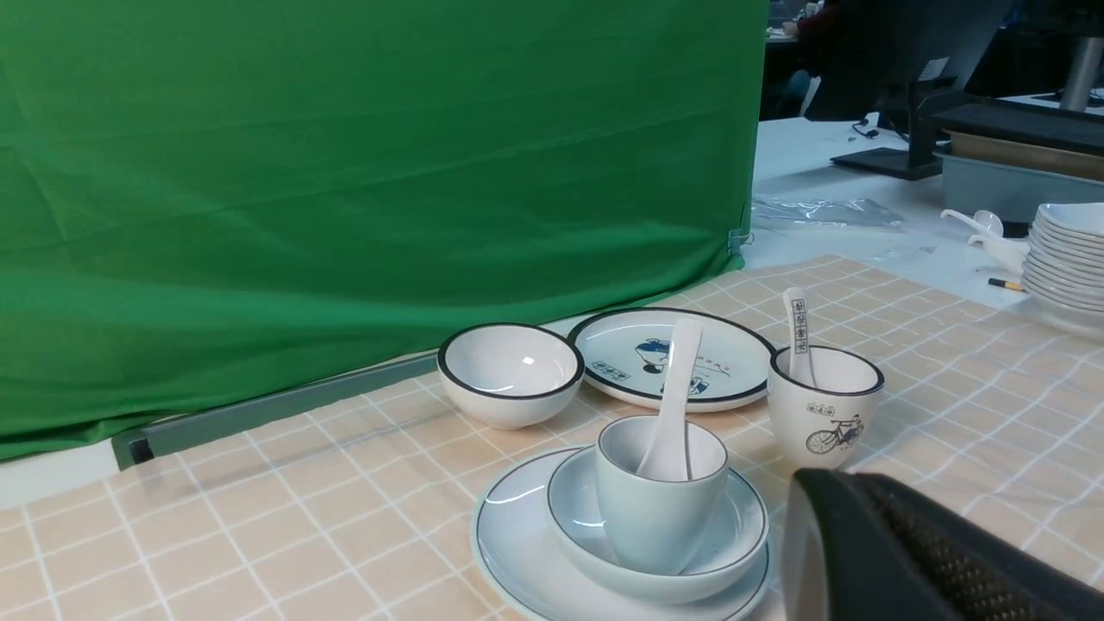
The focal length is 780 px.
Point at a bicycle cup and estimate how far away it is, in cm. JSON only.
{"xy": [822, 415], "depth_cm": 53.5}
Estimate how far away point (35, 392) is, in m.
0.550
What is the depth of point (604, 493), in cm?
44.0
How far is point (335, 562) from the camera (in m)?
0.466
